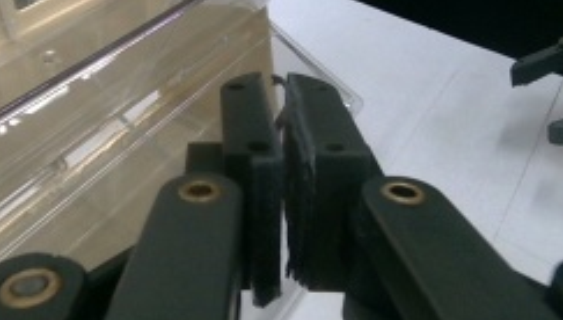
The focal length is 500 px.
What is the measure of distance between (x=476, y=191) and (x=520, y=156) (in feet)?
0.223

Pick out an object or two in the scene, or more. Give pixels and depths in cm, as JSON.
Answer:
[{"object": "organizer", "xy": [12, 119], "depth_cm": 13.7}]

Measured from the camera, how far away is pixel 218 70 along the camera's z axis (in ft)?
1.047

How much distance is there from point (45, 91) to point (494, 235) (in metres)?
0.344

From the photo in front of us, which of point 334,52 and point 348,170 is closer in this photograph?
point 348,170

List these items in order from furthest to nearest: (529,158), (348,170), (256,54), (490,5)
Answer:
(490,5)
(529,158)
(256,54)
(348,170)

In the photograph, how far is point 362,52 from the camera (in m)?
0.543

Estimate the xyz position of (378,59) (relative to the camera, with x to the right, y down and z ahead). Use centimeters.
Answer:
(10.0, -10.5, 53.7)

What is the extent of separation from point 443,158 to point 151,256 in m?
0.406

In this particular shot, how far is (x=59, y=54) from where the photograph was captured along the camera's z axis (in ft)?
0.911

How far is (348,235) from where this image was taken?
9.0cm

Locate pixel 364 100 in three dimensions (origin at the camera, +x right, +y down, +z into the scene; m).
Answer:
(0.077, -0.055, 0.481)

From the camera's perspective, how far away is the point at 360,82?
502 mm

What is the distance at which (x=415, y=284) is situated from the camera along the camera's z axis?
63mm

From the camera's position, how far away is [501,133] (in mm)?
475

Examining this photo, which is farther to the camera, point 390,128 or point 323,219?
point 390,128

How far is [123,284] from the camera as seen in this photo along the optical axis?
0.195ft

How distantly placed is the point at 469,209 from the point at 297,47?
0.188m
